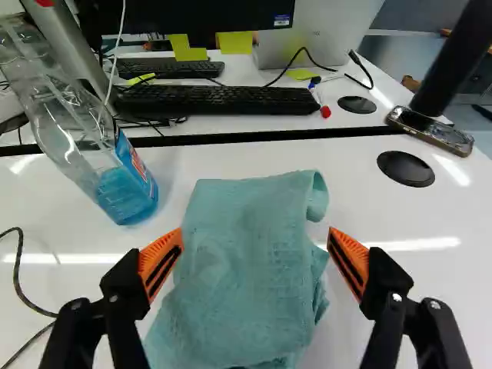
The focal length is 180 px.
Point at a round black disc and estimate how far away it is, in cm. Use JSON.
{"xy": [354, 104], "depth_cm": 45.0}
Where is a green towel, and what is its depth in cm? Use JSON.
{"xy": [244, 305], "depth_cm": 14.5}
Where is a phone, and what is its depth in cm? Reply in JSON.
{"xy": [429, 130], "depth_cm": 36.9}
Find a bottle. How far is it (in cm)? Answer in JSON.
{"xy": [75, 131], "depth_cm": 16.1}
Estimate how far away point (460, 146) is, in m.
0.339
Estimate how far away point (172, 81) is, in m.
0.534
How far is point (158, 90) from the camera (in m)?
0.432
